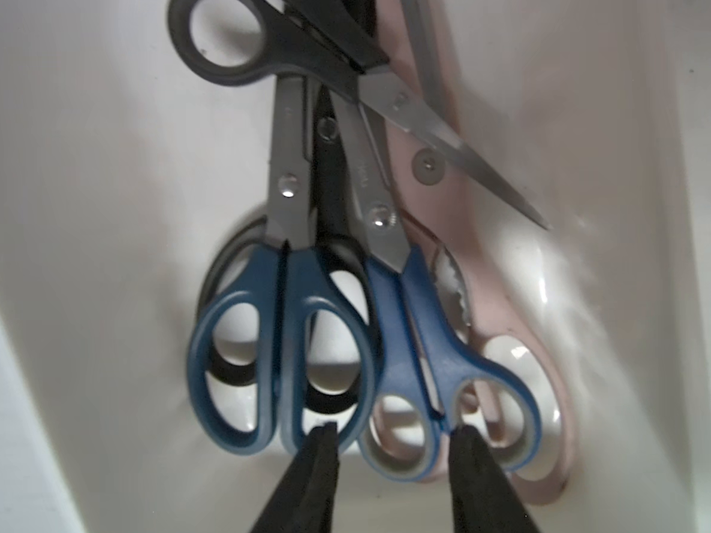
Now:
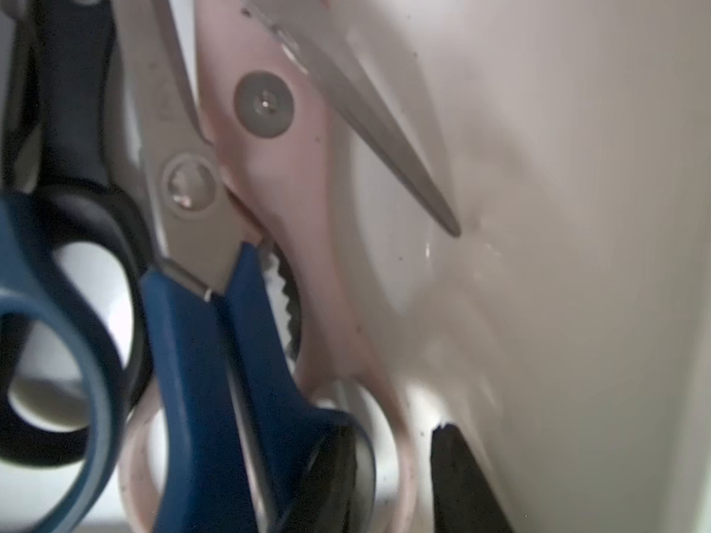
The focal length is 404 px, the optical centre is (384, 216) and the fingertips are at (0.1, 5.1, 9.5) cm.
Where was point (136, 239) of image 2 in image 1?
[363, 260]
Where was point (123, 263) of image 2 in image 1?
[360, 279]
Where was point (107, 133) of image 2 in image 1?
[346, 207]
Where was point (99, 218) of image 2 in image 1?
[347, 255]
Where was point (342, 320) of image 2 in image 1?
[495, 293]
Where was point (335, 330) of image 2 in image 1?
[493, 301]
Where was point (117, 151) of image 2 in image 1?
[351, 216]
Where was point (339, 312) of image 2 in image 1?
[492, 288]
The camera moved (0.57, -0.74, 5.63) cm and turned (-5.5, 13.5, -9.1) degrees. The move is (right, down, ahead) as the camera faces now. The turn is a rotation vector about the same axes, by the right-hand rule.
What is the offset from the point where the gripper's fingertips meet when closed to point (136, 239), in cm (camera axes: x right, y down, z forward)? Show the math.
Match in image 1: (363, 260)
Lens distortion: small
With the camera's turn undone = (363, 260) rotated by (5.5, -13.5, 9.1) degrees = (261, 210)
Disparity in x = 261 - 136 = 125 px
Pixels from centre = 261 - 384 = -123 px
Depth = (focal length * move right - pixels from centre * move ahead) / disparity = (404 * 0.57 - (-123) * 5.63) / 125 = (230.28 - (-692.49)) / 125 = 922.77 / 125 = 7.4 cm
Right of the camera = (x - centre x) * depth / focal length = (136 - 384) * 7.4 / 404 = -4.5 cm
Down from the camera = (y - centre y) * depth / focal length = (239 - 216) * 7.4 / 404 = 0.4 cm
Offset = (right, down, depth) - fingertips = (-4.5, 0.4, 7.4) - (0.1, 5.1, 9.5) = (-4.6, -4.7, -2.1) cm
Between the fingers? no
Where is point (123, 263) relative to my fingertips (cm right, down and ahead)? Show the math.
Match in image 1: (360, 279)
Lens distortion: small
With the camera's turn undone = (360, 279) rotated by (5.5, -13.5, 9.1) degrees = (255, 229)
Disparity in x = 255 - 123 = 132 px
Pixels from centre = 255 - 384 = -129 px
Depth = (focal length * move right - pixels from centre * move ahead) / disparity = (404 * 0.57 - (-129) * 5.63) / 132 = (230.28 - (-726.27)) / 132 = 956.55 / 132 = 7.2 cm
Right of the camera = (x - centre x) * depth / focal length = (123 - 384) * 7.2 / 404 = -4.7 cm
Down from the camera = (y - centre y) * depth / focal length = (263 - 216) * 7.2 / 404 = 0.8 cm
Offset = (right, down, depth) - fingertips = (-4.7, 0.8, 7.2) - (0.1, 5.1, 9.5) = (-4.8, -4.3, -2.3) cm
Between the fingers? no
